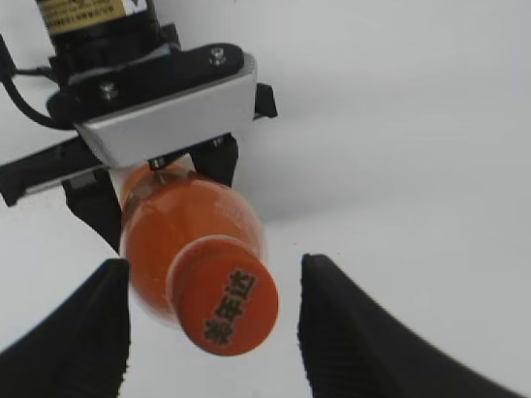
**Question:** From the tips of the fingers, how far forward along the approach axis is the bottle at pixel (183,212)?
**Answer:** approximately 47 millimeters

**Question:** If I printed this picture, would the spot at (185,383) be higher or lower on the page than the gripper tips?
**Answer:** lower

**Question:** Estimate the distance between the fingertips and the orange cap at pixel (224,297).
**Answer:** approximately 2 millimeters

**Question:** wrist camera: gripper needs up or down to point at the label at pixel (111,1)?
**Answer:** up

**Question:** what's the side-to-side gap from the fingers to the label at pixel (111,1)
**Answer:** left: 44 millimeters

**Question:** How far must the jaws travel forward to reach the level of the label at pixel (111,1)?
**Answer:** approximately 127 millimeters

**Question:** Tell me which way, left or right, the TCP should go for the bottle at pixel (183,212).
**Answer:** left

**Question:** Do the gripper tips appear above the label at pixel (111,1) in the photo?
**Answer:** no

